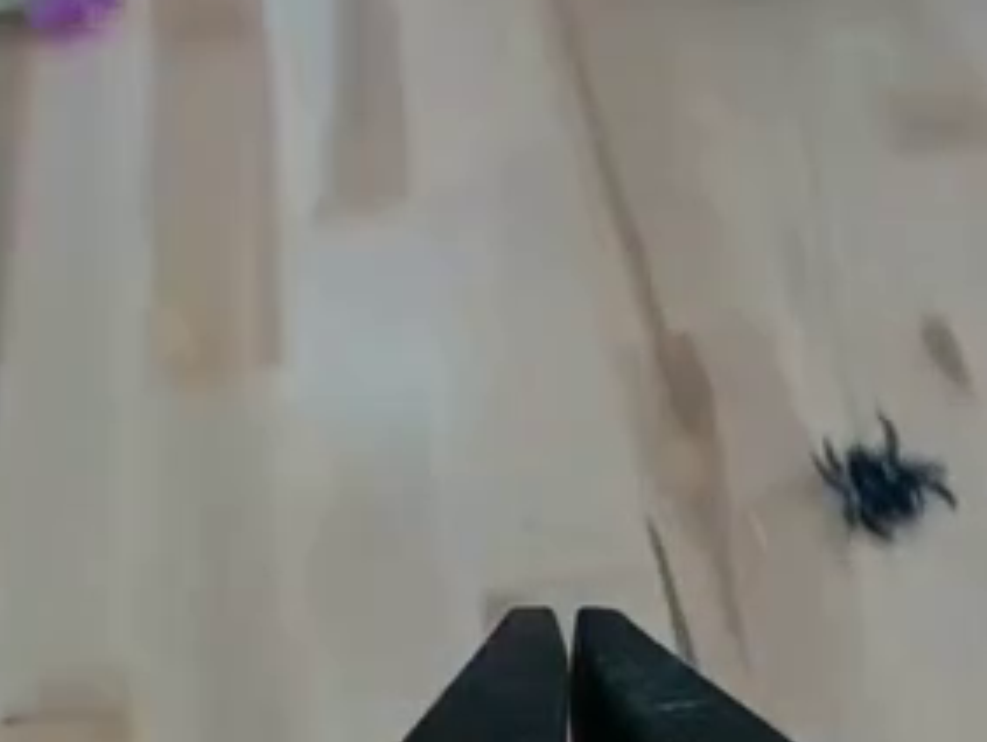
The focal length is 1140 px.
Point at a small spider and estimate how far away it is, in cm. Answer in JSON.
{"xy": [887, 484], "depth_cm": 27.1}
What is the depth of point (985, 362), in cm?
28.5
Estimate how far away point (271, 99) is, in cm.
37.0
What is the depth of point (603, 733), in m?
0.088
